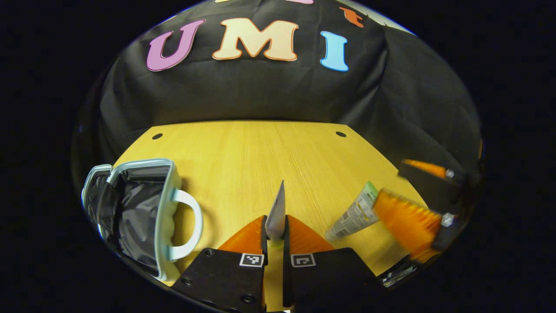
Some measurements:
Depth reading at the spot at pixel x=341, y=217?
approximately 18.1 centimetres
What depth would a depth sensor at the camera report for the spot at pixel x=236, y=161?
approximately 36.9 centimetres
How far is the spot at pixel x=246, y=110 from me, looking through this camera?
approximately 57.8 centimetres
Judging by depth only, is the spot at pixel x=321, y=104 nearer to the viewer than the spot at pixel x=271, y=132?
no
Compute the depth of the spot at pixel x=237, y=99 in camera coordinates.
approximately 53.2 centimetres
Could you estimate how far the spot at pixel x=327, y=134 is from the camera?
approximately 59.0 centimetres
